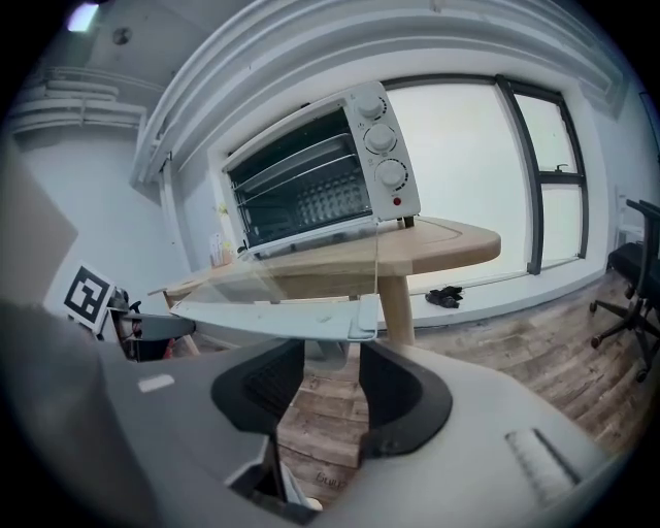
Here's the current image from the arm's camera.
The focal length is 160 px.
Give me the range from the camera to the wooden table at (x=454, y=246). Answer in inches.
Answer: 4.4 inches
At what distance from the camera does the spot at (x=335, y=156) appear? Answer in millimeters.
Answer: 274 millimeters
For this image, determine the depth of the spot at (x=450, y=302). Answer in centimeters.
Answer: 87.2 centimeters
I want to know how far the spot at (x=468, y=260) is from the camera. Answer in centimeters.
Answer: 10.3 centimeters
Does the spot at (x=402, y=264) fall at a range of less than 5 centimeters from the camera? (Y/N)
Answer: N
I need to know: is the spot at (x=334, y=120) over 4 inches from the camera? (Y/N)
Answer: Y
